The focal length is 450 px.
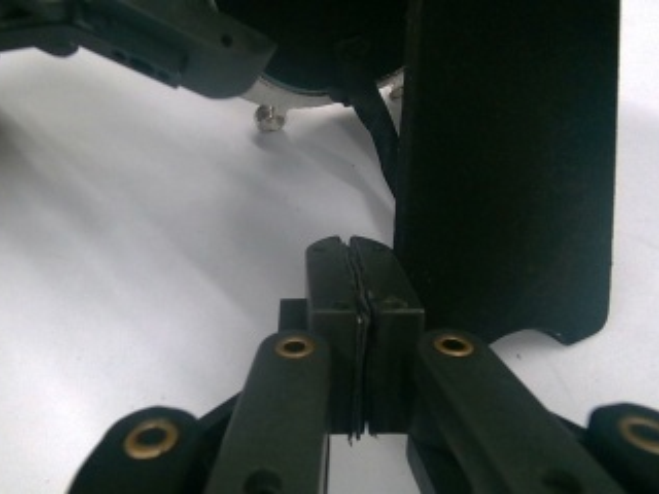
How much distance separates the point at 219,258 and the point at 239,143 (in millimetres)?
54

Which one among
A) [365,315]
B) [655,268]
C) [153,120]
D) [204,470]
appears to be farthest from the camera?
[153,120]

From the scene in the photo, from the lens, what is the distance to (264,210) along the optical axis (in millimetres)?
153

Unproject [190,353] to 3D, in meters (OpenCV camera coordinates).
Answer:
(-0.039, 0.030, 0.123)

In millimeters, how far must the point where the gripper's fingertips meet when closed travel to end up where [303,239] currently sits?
37

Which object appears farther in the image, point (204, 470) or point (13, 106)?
point (13, 106)

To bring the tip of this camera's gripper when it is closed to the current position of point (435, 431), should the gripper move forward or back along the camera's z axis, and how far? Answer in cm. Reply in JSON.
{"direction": "back", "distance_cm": 4.8}

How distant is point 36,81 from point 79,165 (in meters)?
0.065

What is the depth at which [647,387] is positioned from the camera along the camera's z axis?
12.1cm

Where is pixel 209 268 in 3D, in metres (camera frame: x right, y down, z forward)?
(-0.038, 0.007, 0.139)

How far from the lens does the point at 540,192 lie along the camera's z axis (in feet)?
0.317

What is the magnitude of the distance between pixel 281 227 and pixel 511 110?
0.265ft

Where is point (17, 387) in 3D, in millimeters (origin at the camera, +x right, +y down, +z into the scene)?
(-84, 38, 116)

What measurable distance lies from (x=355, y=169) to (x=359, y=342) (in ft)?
0.335

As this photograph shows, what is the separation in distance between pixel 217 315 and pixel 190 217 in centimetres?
4.0

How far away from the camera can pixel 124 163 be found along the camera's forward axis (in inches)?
6.50

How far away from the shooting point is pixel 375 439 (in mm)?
103

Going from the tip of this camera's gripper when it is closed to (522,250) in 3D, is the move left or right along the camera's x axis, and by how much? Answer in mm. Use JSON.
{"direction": "right", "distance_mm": 38}

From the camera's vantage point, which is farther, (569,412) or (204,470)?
(569,412)

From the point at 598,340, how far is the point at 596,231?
4.2 centimetres

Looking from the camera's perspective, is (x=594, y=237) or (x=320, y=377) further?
(x=594, y=237)

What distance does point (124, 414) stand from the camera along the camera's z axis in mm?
113

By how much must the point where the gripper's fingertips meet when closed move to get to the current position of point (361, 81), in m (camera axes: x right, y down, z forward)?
(0.007, -0.060, 0.032)

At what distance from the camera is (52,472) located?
10.4cm

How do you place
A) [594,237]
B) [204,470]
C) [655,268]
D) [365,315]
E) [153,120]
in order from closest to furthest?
[204,470], [365,315], [594,237], [655,268], [153,120]

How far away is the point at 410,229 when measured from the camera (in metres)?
0.088

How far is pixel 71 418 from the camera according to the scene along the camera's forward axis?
0.112 meters
